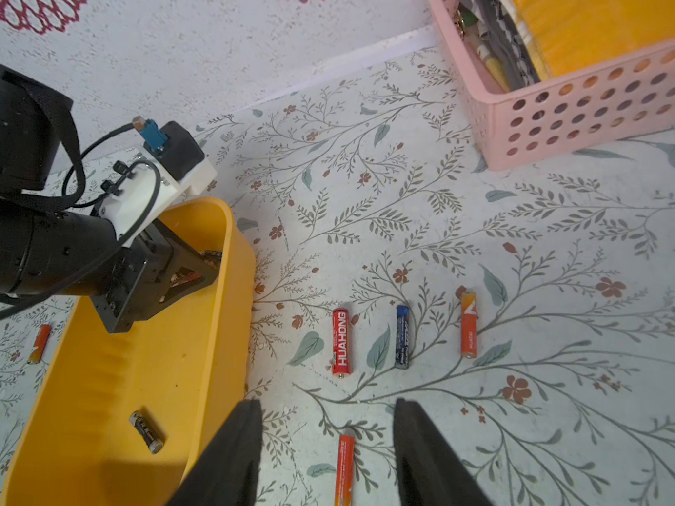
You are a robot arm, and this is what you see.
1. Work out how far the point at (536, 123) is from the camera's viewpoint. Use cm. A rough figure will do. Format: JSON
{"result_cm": 25}
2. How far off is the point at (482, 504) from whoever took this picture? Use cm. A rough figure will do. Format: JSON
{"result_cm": 6}
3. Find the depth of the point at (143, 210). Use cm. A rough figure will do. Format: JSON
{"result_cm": 23}
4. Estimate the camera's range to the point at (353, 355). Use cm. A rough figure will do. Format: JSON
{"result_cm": 26}
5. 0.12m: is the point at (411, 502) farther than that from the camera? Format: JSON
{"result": false}
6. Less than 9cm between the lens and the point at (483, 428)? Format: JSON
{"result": false}
